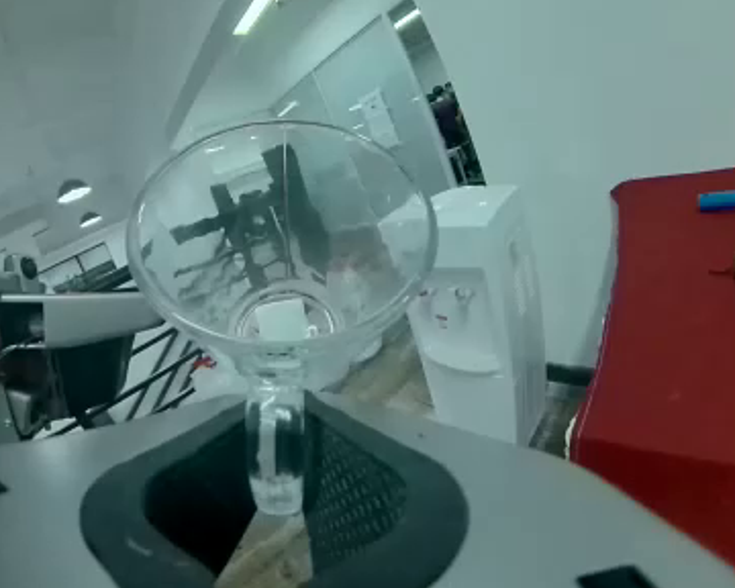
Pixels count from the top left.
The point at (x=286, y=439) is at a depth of 9.6 cm.
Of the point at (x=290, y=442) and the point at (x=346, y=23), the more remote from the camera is the point at (x=346, y=23).
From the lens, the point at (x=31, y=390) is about 12.7 cm away.
